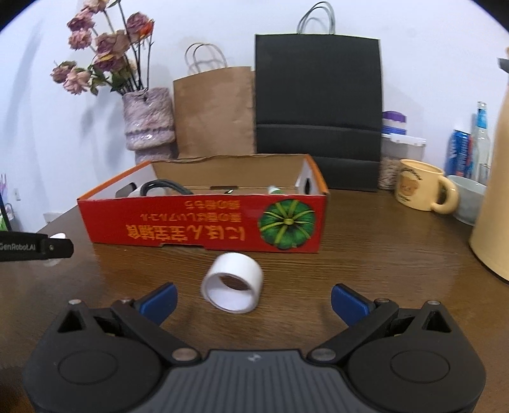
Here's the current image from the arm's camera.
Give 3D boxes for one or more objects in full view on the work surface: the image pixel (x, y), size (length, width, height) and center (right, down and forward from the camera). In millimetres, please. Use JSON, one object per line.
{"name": "white tape roll", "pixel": [241, 267], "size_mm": [48, 22, 44], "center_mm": [-17, 64, 183]}

